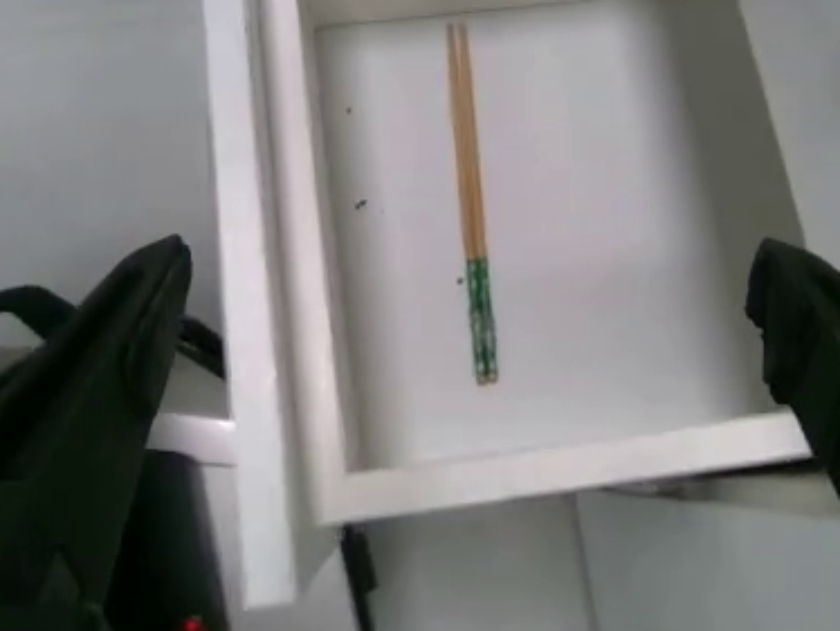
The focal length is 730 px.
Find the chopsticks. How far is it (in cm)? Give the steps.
Pixel: (472, 189)
Edges: (454, 23), (487, 383)
Size in the image = √((487 − 454)² + (383 − 23)²) = 362 px
Physical size ≈ 24.6 cm
Depth = focal length × physical size ÷ size in the image = 730 × 24.6 ÷ 362 = 49.6 cm
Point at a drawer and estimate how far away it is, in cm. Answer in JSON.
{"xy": [270, 324], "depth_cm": 27.1}
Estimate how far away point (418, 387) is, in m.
0.445
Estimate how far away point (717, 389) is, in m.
0.438
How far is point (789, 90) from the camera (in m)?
0.284
